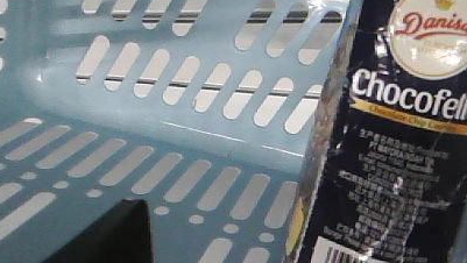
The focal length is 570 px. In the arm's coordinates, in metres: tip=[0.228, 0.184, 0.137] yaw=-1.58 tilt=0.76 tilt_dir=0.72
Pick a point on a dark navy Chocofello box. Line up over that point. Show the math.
Dark navy Chocofello box: pixel (414, 172)
Spot straight below the gripper: (362, 233)
Offset right in the image ≈ 0.014 m
Offset up in the image ≈ 0.015 m
Image right, in the arm's axes = (cos(yaw), sin(yaw)) = (cos(-1.58), sin(-1.58)) = (-0.009, -1.000)
Image up, in the arm's axes = (-sin(yaw), cos(yaw)) = (1.000, -0.009)
Move = offset right · image right + offset up · image up = 0.014 · (-0.009, -1.000) + 0.015 · (1.000, -0.009) = (0.015, -0.014) m
Target = tip + move = (0.228, 0.184) + (0.015, -0.014) = (0.243, 0.170) m
Length of the move = √(0.015² + (-0.014)²) = 0.021 m
Lined up already (within 0.02 m)? 0.021 ≥ 0.02, so no
